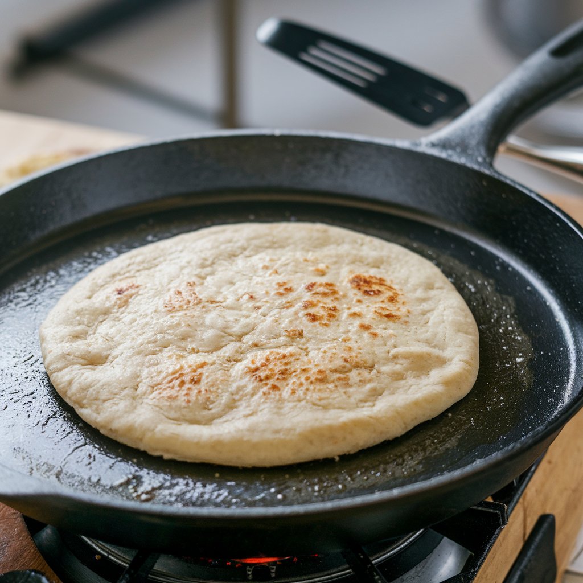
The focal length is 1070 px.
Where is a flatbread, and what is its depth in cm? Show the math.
Pixel: (261, 345)
Edge pixels: (44, 352), (477, 338)
Size in pixels = sqrt((477 - 44)^2 + (352 - 338)^2) = 433 px
Actual size ≈ 18.7 cm
Distance from the camera = focal length * actual size / size in pixels = 1070 * 18.7 / 433 = 46.2 cm
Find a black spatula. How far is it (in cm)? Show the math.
Pixel: (365, 72)
Edge pixels: (261, 27), (460, 113)
Size in pixels = sqrt((460 - 261)^2 + (113 - 27)^2) = 217 px
Actual size ≈ 12.6 cm
Distance from the camera = focal length * actual size / size in pixels = 1070 * 12.6 / 217 = 62.1 cm
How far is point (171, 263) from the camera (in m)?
0.515
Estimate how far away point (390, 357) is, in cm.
45.7
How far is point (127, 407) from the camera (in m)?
0.430
